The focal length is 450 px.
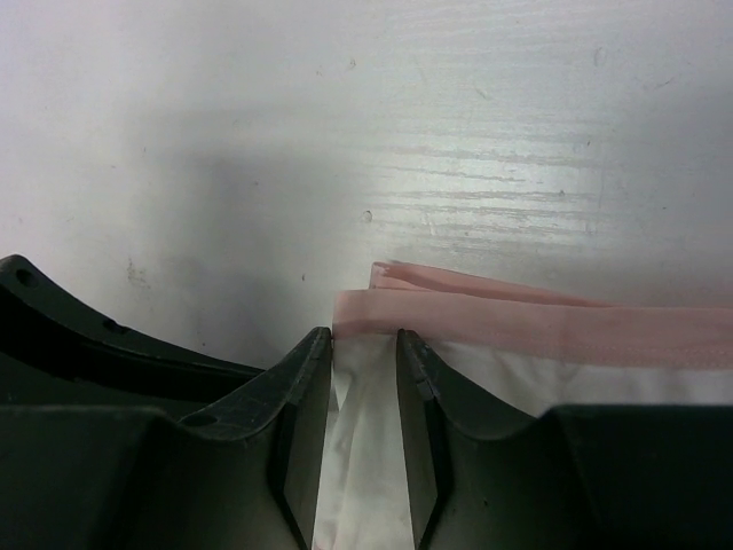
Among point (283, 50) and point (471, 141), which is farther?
point (283, 50)

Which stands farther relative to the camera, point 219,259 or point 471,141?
point 219,259

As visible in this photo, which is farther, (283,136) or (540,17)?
(283,136)

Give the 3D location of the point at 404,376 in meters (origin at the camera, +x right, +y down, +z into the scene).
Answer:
(0.011, 0.027, 0.118)

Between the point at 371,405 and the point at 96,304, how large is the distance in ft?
0.59

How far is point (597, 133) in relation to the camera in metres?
0.13

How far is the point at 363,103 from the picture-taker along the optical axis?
0.16m

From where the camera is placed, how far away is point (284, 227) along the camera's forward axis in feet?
0.60

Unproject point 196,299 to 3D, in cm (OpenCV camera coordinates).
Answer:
(-8.0, 1.3, 21.5)

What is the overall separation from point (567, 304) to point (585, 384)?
24 mm

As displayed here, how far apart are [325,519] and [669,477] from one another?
18.6 cm

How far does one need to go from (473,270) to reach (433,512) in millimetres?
92

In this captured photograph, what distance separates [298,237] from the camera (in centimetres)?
18.1

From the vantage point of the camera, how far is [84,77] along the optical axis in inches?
9.02

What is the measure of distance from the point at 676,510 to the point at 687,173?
0.12 metres

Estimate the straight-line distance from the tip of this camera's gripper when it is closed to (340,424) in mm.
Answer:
49

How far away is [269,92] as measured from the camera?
17.6 cm

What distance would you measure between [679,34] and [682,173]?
35mm

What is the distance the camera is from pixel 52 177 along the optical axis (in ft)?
0.84

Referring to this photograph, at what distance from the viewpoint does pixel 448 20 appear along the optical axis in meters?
0.14

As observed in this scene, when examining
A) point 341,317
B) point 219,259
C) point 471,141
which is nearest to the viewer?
point 471,141

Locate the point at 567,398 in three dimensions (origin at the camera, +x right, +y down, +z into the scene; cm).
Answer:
(6.2, 3.8, 13.7)

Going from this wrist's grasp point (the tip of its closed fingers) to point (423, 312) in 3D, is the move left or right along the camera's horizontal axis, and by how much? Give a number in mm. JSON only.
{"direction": "right", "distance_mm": 23}

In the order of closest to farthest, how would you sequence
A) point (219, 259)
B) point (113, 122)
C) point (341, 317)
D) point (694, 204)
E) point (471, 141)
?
point (694, 204) < point (471, 141) < point (341, 317) < point (219, 259) < point (113, 122)

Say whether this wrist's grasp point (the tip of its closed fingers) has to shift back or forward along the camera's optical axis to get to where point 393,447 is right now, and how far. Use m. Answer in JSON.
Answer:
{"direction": "forward", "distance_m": 0.019}

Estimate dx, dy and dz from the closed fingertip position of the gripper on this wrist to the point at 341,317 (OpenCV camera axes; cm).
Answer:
(-0.5, -0.3, 1.5)

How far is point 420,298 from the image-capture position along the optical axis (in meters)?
0.15
